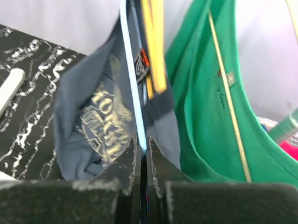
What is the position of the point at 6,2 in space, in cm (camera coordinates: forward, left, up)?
(62.5, 39.2, 30.0)

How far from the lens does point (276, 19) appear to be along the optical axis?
1.544 feet

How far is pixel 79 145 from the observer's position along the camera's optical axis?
512 millimetres

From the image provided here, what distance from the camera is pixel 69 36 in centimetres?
66.9

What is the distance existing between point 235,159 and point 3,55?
2.203 ft

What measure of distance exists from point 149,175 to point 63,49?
0.703 meters

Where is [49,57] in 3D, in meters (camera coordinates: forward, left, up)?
(0.674, 0.294, 0.161)

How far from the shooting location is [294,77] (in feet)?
1.892

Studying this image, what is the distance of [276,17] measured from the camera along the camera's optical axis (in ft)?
1.529

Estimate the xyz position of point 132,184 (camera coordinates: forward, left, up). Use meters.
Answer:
(0.074, 0.005, -0.023)

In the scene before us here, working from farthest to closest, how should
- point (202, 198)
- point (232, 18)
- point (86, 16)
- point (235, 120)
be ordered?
point (86, 16) → point (232, 18) → point (235, 120) → point (202, 198)

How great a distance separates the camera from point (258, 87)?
0.635 meters

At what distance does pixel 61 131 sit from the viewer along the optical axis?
1.692 ft

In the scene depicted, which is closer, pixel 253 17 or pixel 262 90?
pixel 253 17

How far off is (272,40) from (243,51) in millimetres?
65

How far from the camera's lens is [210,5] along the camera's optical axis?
0.950ft

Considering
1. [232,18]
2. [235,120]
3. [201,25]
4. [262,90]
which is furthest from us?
[262,90]

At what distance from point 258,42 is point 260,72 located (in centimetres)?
9.6

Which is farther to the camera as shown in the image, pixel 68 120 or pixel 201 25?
pixel 68 120

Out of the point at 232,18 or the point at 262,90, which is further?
the point at 262,90

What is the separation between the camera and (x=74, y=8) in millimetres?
580

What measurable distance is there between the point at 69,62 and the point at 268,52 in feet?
1.746

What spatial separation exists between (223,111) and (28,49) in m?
0.626
